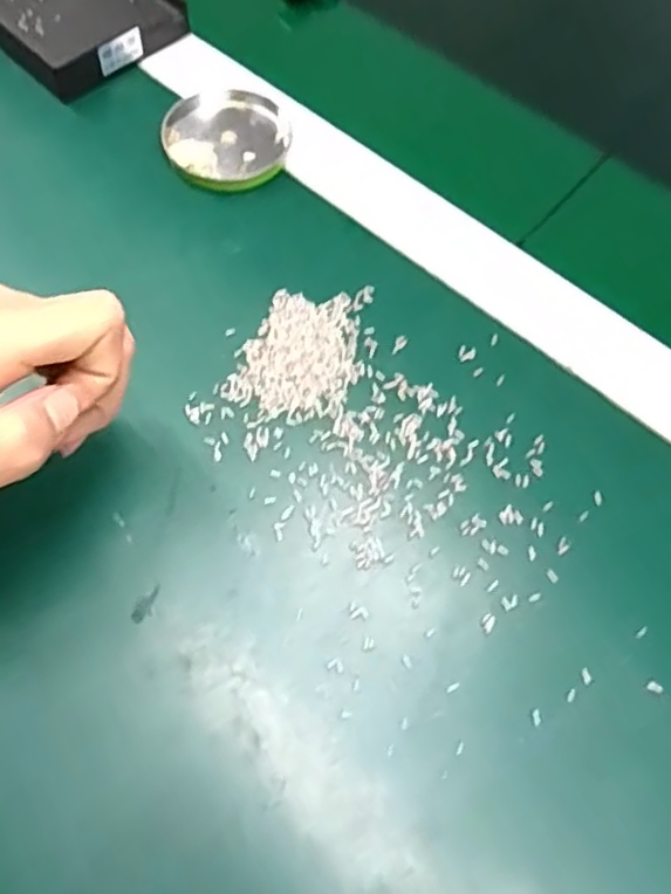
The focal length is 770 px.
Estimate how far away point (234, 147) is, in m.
0.402
